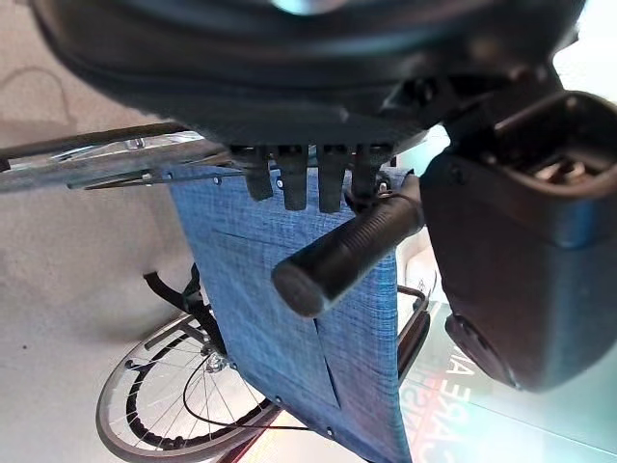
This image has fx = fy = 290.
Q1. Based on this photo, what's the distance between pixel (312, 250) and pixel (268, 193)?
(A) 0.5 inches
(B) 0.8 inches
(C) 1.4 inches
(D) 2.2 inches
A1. D

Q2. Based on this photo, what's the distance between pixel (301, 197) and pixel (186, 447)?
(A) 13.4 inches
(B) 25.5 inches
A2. B

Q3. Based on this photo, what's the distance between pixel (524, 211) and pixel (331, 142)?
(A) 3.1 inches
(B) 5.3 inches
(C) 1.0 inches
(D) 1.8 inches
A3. D

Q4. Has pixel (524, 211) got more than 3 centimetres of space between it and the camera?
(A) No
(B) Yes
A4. B

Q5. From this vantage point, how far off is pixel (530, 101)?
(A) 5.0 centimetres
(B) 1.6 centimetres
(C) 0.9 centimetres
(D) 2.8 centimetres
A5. A

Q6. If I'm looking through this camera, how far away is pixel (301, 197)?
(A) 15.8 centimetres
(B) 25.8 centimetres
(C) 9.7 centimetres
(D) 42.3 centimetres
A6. A

